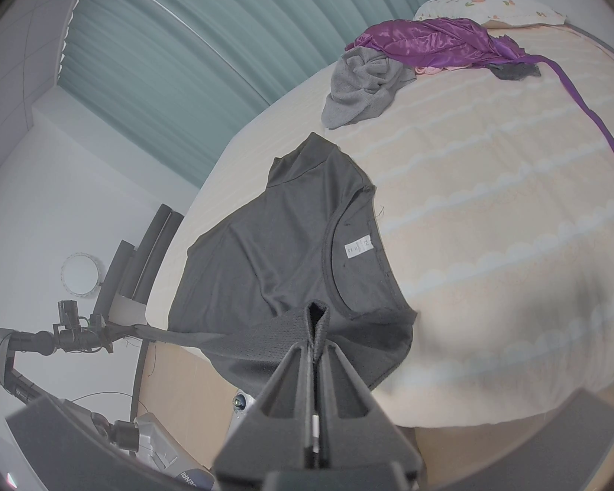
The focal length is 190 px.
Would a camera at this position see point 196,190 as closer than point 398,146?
No

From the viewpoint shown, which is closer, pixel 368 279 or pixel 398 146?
pixel 368 279

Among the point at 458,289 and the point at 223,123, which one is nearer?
the point at 458,289

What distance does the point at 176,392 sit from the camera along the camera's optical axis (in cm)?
109.0

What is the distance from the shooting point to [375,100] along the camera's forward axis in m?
0.289

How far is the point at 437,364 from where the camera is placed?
115 millimetres

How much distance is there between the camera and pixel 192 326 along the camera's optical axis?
14.03 inches

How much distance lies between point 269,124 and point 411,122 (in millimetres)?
777

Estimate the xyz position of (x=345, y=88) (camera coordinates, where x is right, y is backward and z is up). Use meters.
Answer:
(0.077, -0.321, 0.321)

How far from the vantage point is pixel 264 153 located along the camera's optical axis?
0.602 m

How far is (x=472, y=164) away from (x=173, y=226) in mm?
2656

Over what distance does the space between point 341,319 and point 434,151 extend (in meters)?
0.234

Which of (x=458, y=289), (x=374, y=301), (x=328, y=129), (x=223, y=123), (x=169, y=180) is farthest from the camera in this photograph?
(x=169, y=180)

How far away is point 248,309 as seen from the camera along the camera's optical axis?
27.1cm

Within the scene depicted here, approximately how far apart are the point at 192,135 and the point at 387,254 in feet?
7.730

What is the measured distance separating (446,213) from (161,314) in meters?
0.807

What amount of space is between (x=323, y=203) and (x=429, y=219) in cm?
14.5

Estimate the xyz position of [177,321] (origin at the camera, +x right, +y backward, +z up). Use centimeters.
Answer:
(-33.0, -41.7, -19.4)

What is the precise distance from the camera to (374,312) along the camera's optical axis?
0.539 feet

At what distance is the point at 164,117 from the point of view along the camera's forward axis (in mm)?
1494

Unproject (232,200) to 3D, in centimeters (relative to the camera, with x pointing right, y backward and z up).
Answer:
(-23.2, -56.9, 14.0)

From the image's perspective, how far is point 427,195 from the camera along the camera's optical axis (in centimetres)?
18.7

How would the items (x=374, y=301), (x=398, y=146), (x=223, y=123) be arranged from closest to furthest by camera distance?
(x=374, y=301) → (x=398, y=146) → (x=223, y=123)
